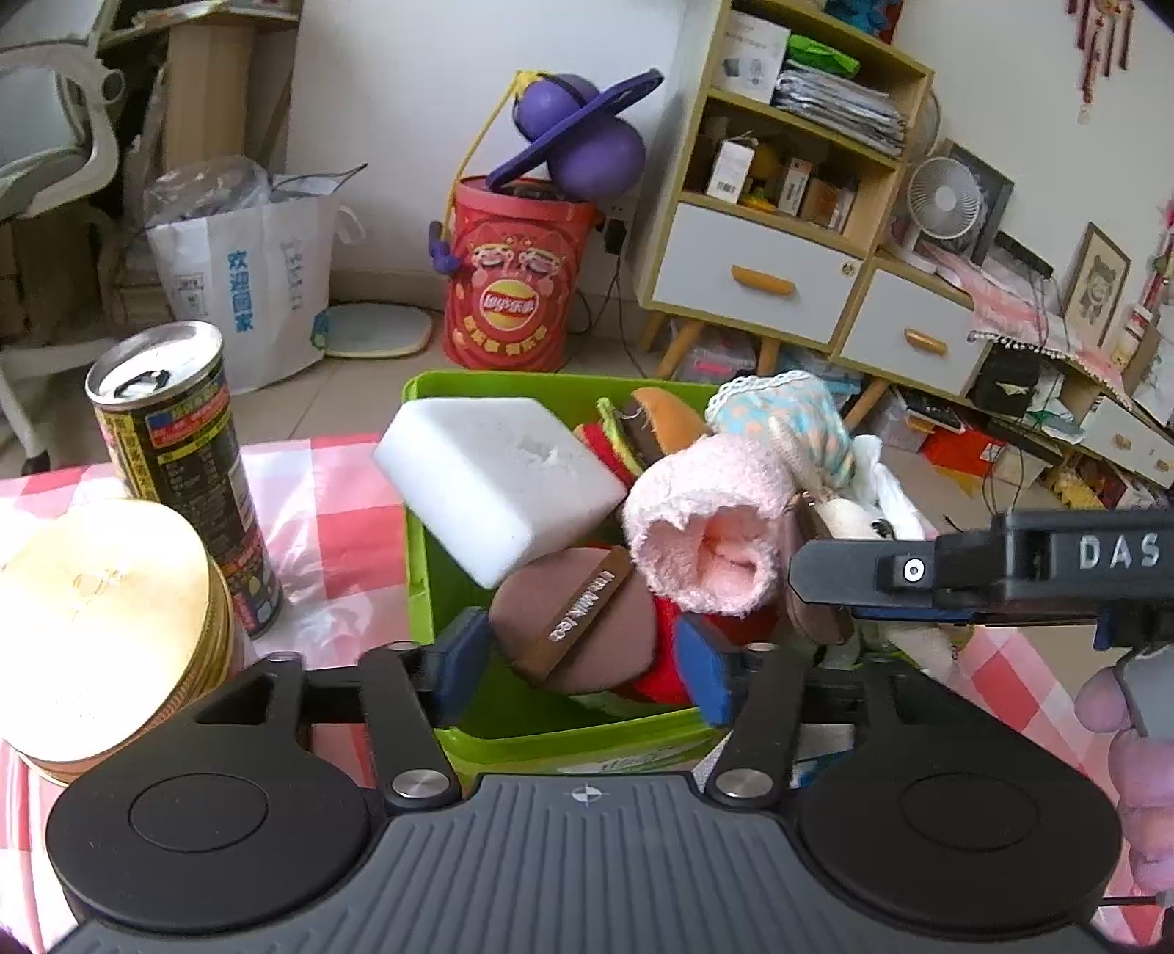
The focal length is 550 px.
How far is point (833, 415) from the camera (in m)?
0.250
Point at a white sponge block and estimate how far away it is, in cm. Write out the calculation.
Position in the image: (495, 475)
Edge pixels: (418, 400), (563, 547)
Size in pixels = sqrt((563 - 418)**2 + (547 - 400)**2) = 206 px
Actual size ~ 7.1 cm
Depth = focal length * actual size / size in pixels = 550 * 7.1 / 206 = 19.0 cm
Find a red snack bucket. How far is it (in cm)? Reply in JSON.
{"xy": [519, 249], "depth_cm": 86.1}
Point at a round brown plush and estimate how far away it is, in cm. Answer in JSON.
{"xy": [617, 647], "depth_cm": 15.8}
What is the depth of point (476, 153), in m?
0.874
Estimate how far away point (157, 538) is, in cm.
11.1
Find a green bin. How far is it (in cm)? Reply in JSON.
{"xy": [588, 737], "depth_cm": 14.4}
